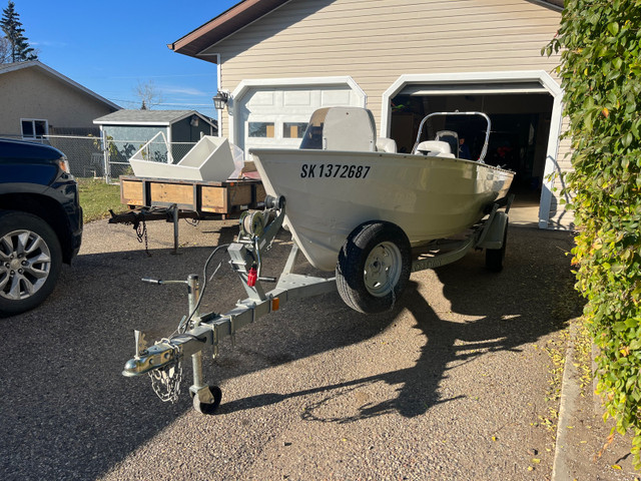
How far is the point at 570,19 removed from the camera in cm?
305

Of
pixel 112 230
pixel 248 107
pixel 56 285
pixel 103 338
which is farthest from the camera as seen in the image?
pixel 248 107

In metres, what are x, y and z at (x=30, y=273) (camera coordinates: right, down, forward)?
(-2.72, 0.31, 4.44)

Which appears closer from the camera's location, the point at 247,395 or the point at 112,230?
the point at 247,395

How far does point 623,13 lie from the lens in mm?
2268

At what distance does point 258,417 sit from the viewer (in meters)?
2.98

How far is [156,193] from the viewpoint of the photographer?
6.62 meters

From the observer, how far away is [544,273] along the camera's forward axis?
6363 millimetres

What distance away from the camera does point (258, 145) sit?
11289mm

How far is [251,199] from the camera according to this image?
6918 mm

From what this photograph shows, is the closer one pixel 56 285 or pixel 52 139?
pixel 56 285

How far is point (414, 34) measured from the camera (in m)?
9.61

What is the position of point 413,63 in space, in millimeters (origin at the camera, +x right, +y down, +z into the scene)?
(1910, -3644, 9750)

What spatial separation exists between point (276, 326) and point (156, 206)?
122 inches

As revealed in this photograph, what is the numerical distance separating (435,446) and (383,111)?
327 inches

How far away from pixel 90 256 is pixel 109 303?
2098 millimetres

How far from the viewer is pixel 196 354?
113 inches

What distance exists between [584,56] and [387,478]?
8.12ft

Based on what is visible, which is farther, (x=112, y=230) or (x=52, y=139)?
(x=52, y=139)

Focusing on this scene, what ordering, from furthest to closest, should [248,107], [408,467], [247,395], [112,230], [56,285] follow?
[248,107], [112,230], [56,285], [247,395], [408,467]

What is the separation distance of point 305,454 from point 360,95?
28.5 ft

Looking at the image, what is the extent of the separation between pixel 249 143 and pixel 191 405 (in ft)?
29.5

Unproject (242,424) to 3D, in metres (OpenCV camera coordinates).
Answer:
(-0.48, 1.13, 2.91)
